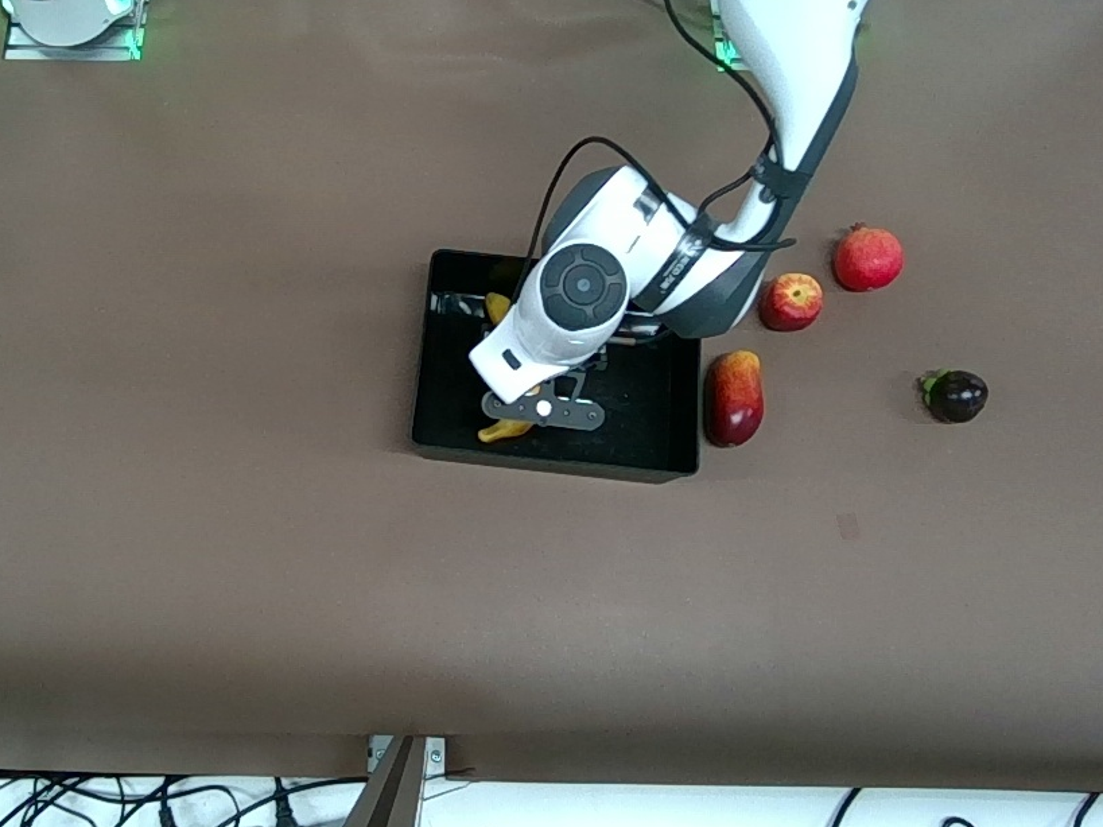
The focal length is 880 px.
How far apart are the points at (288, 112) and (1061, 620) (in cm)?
114.9
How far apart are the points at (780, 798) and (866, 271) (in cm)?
62.5
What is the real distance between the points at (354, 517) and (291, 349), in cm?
23.1
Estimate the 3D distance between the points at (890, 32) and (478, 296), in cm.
72.5
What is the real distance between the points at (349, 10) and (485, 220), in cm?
38.4
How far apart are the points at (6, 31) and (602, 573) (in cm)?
111.9
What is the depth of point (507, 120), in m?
1.220
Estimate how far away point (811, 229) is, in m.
1.168
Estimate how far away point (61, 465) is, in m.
1.070
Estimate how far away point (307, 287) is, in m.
1.145
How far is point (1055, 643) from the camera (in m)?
1.006
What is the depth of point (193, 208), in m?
1.185
